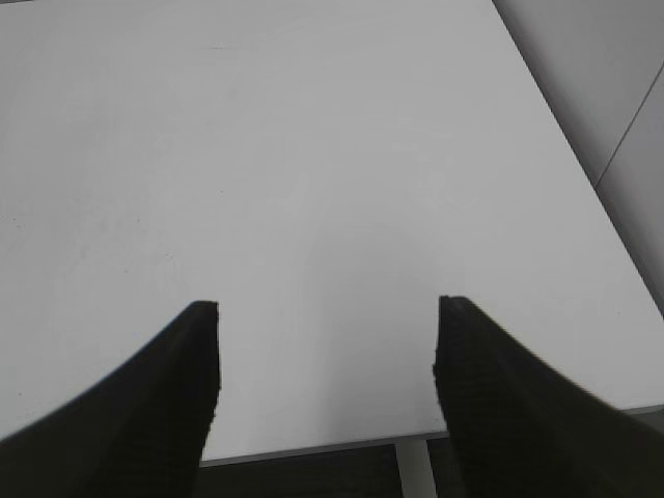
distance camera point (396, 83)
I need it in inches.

20.5

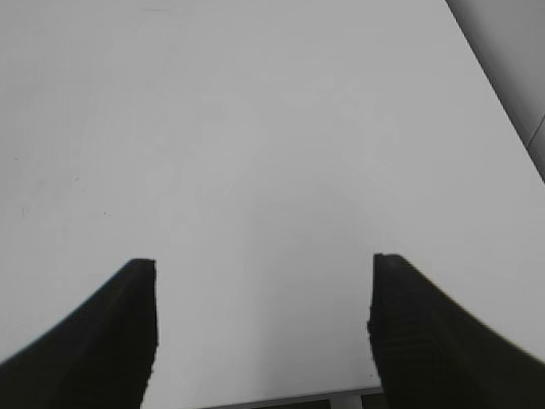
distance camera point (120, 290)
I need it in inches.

3.9

